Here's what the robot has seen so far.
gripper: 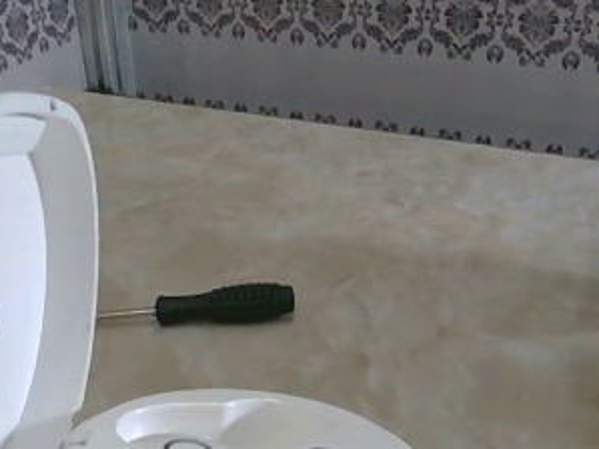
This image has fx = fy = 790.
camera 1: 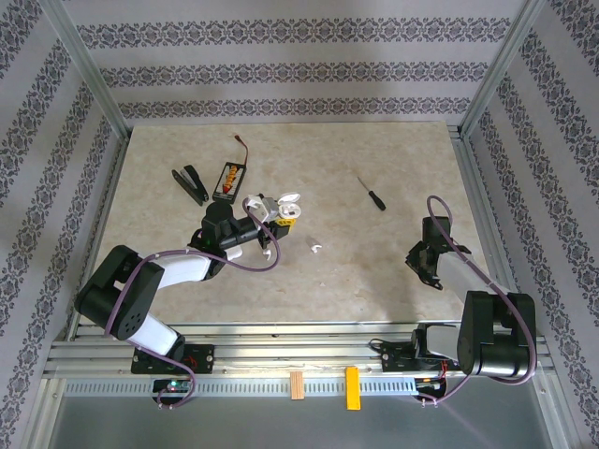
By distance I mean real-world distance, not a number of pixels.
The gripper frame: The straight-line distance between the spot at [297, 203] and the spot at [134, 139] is 179mm.
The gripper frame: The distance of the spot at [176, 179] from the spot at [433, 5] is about 271mm.
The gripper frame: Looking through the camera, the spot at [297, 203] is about 546mm away.
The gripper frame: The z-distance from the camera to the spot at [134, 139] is 650mm.
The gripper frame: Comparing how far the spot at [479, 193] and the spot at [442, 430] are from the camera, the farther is the spot at [479, 193].
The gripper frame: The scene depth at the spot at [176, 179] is 582mm.
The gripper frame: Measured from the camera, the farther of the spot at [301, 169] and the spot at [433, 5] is the spot at [433, 5].
